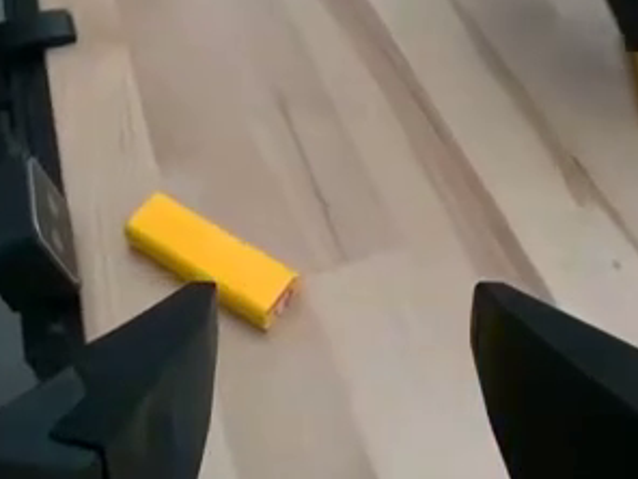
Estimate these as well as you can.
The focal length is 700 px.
The point at (26, 104) sits 35.0cm from the camera.
The straight-line distance between the point at (623, 335) and the point at (276, 475) is 14.2cm.
The distance between the lens and the point at (141, 244) is 29.0cm.
Given the point at (276, 475) and the point at (225, 201), the farther one from the lens is the point at (225, 201).
